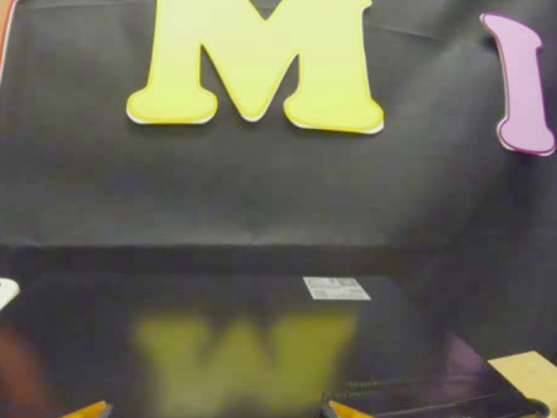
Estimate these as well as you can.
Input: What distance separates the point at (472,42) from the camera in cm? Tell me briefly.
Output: Looks like 58.7 centimeters.
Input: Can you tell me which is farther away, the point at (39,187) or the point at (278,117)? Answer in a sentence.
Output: That would be the point at (278,117).
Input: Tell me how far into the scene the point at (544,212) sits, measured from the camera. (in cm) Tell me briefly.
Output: Close to 64.7 centimeters.
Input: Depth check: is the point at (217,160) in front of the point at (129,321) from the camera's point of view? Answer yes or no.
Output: No.
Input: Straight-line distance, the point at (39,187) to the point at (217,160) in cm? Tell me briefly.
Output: About 23.7 centimeters apart.
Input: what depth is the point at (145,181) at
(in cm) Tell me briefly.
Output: Close to 48.6 centimeters.
